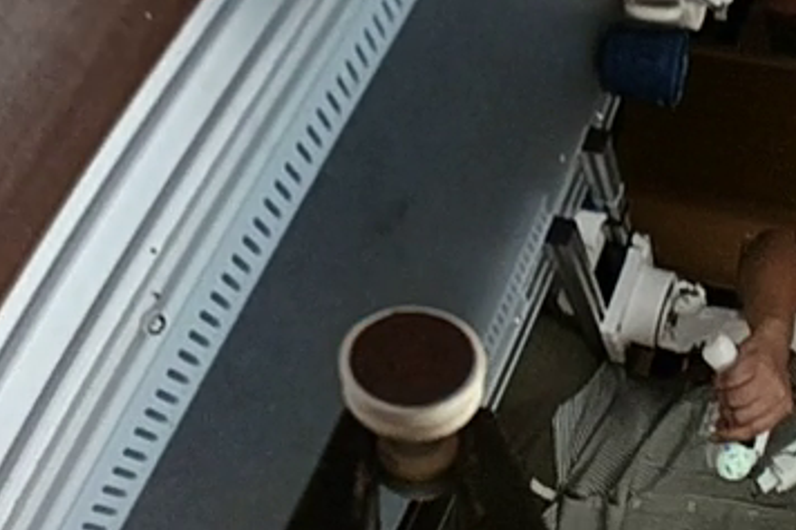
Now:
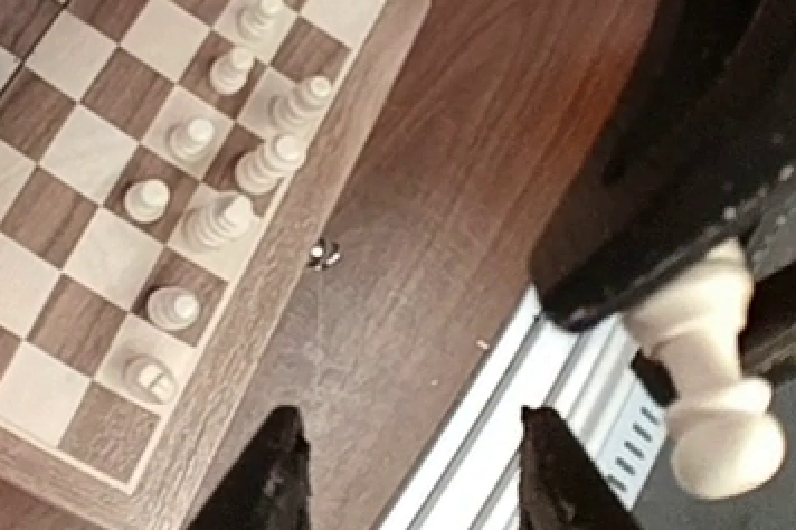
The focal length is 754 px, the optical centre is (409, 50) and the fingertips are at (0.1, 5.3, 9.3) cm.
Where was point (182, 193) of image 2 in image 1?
out of view
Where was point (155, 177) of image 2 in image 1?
out of view
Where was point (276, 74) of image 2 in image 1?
out of view
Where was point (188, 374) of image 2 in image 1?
out of view
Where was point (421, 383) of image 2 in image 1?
[135, 14]
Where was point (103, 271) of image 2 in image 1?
out of view
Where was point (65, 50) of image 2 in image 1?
out of view
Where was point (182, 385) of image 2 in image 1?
out of view
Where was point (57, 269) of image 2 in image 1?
out of view
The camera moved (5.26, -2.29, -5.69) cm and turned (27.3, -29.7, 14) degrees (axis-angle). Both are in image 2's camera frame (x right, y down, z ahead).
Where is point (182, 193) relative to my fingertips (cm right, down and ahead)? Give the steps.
In image 1: out of view, so can't triangulate
Estimated depth ≈ 29.0 cm
Right of the camera ≈ -9.1 cm
Down from the camera ≈ 5.7 cm
Offset = (right, down, depth) − fingertips = (-9.1, 5.7, 29.0) − (0.1, 5.3, 9.3) = (-9.2, 0.4, 19.7) cm
Between the fingers? no
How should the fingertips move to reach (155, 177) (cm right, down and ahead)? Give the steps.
In image 1: out of view, so can't triangulate
Estimated depth ≈ 28.7 cm
Right of the camera ≈ -10.1 cm
Down from the camera ≈ 5.1 cm
Offset = (right, down, depth) − fingertips = (-10.1, 5.1, 28.7) − (0.1, 5.3, 9.3) = (-10.2, -0.2, 19.4) cm
Between the fingers? no
